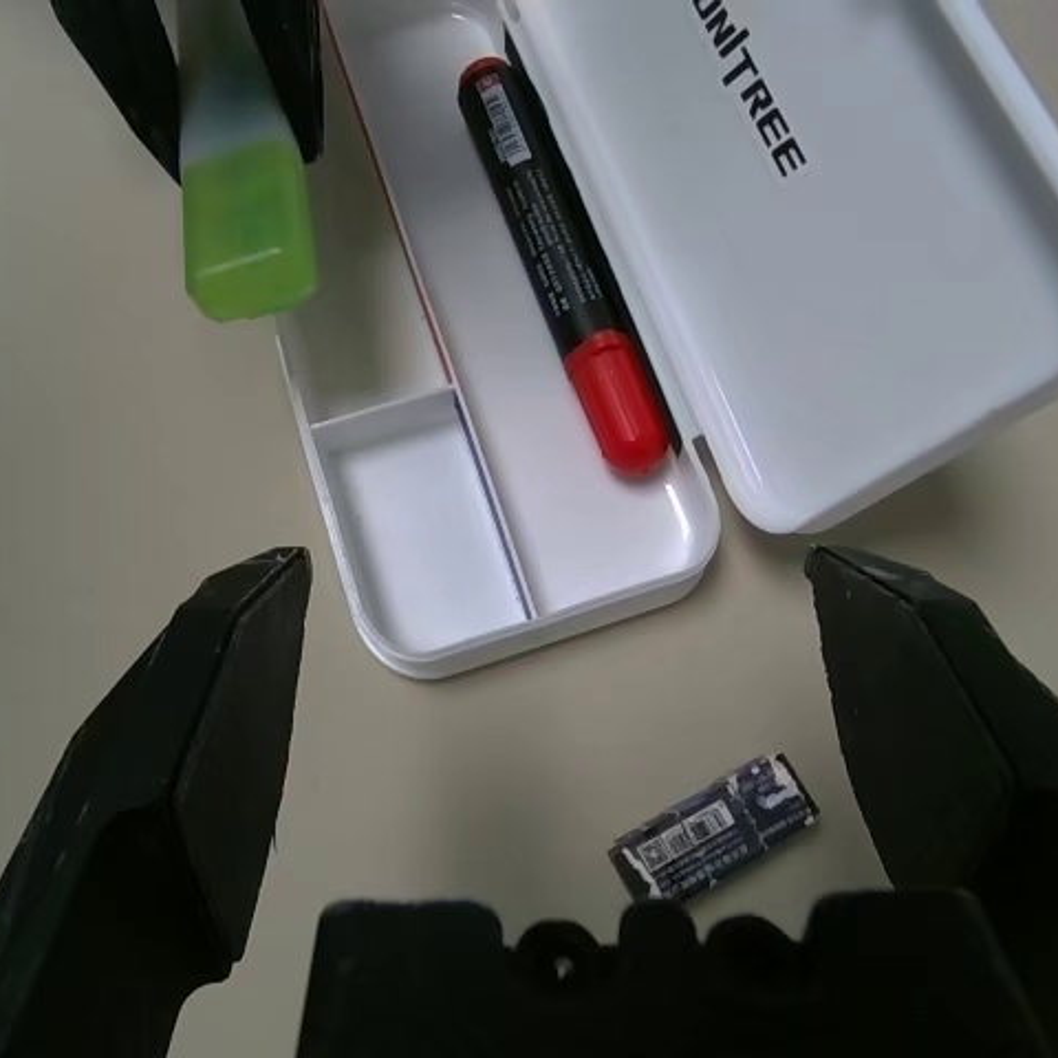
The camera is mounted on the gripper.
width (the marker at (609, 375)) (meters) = 0.016
